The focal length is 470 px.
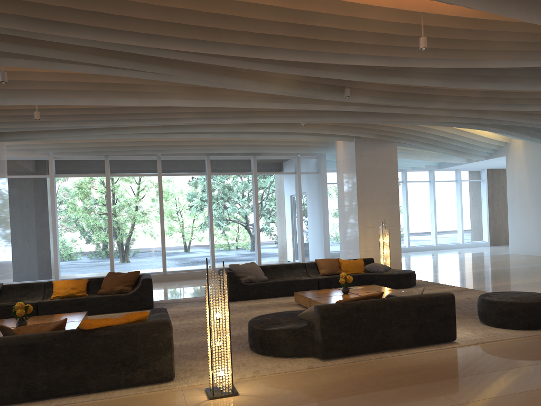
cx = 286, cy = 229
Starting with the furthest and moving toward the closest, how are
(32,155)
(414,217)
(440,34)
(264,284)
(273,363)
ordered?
(414,217) → (32,155) → (264,284) → (440,34) → (273,363)

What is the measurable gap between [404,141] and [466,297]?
5.84 metres

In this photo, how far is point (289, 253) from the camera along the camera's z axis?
14.5 m

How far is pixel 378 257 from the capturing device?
12.5 metres

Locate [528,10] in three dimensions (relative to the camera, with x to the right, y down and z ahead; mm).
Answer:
(2603, -2358, 5042)

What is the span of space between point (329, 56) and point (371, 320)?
339 cm

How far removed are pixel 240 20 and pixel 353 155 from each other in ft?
24.4

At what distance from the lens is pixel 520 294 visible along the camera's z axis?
6261 mm

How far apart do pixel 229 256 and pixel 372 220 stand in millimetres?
4386

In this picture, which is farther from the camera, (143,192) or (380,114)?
(143,192)

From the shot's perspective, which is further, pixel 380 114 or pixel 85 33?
pixel 380 114

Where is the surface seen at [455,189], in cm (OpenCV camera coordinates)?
(754, -181, 2092)

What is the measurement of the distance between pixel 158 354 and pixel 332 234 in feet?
49.6

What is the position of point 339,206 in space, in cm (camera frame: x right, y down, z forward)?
(152, -66, 1334)

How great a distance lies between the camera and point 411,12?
5734 mm

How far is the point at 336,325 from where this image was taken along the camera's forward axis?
487 cm

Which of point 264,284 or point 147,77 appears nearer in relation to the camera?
point 147,77

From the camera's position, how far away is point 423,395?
384 cm

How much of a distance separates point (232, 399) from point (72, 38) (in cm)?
411

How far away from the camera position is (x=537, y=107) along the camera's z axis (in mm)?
9367

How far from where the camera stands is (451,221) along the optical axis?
2086 centimetres

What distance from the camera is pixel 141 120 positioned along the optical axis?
29.7 feet

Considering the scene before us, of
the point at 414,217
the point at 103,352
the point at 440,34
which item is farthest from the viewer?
the point at 414,217
